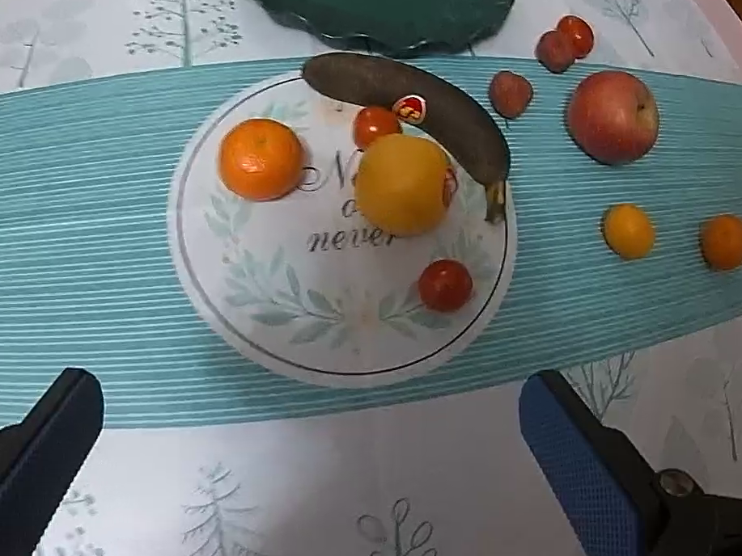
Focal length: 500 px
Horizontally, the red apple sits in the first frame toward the right.
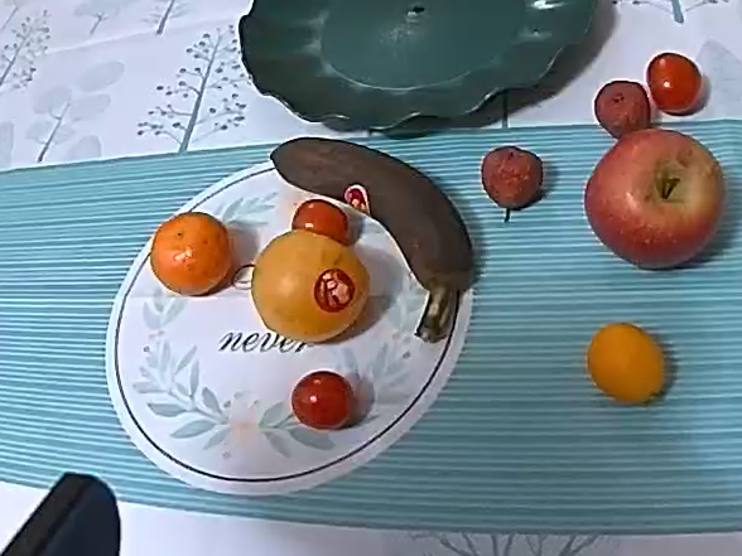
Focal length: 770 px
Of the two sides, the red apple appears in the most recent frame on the right.
